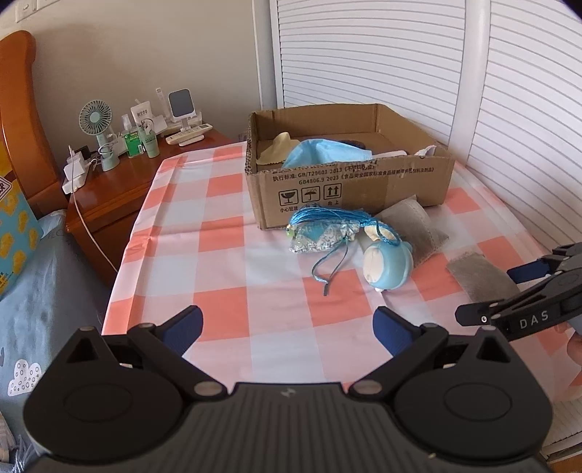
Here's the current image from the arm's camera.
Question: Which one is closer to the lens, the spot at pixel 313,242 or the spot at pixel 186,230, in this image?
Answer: The spot at pixel 313,242

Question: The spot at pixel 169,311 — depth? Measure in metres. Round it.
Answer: 0.24 metres

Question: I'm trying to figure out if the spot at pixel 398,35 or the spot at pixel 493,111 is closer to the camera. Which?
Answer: The spot at pixel 493,111

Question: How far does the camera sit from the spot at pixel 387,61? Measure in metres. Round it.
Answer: 0.51 metres

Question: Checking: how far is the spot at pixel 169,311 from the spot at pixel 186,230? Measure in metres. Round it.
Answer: 0.12 metres

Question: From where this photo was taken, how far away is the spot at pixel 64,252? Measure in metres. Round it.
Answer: 0.46 metres

